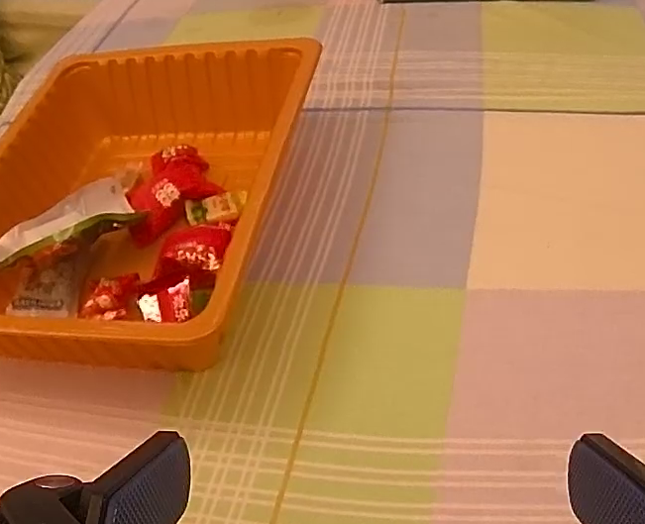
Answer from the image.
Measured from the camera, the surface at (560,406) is 35.2 cm away.
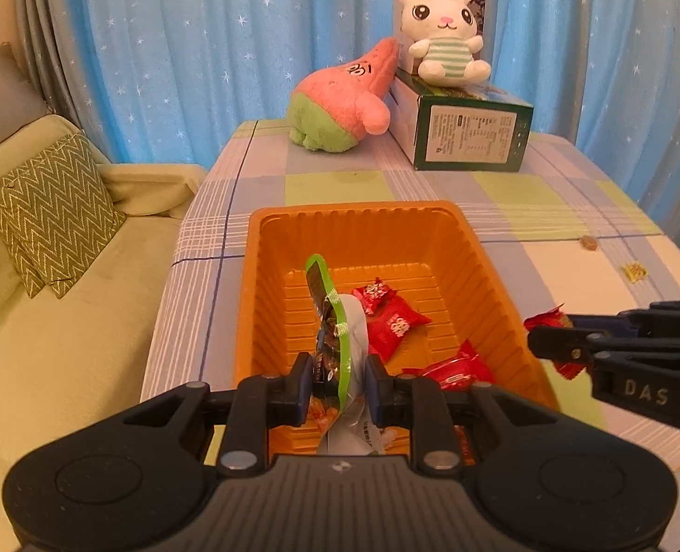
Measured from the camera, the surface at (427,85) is 47.6 cm away.
